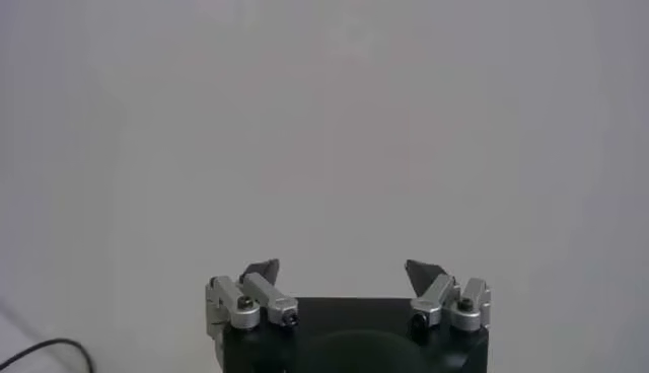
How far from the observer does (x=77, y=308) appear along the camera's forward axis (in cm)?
52.0

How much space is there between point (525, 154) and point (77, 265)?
0.673 m

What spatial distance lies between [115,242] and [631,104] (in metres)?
0.730

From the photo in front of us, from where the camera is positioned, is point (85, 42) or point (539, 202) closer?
point (539, 202)

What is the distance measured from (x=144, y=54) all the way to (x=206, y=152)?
0.617ft

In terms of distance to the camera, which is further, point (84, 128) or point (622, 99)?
point (84, 128)

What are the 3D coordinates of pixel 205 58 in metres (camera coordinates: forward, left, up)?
(0.444, 0.165, 0.174)

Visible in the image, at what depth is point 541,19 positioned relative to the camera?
1.376ft

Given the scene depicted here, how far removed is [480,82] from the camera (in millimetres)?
405

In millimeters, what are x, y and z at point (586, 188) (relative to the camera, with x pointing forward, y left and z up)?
(405, -318, 0)

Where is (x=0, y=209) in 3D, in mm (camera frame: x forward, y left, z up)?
(553, 549, -36)

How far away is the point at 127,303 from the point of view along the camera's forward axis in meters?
0.483

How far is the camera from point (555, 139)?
0.410 metres

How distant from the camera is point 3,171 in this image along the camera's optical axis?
1.796ft

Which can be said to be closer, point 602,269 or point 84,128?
point 602,269

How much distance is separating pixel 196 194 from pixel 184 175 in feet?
0.105

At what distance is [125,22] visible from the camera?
1.614 feet

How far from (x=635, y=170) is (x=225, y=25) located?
1.780 feet

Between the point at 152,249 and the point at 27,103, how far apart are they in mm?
333

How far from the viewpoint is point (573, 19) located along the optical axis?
424 mm

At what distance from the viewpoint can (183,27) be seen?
459 mm
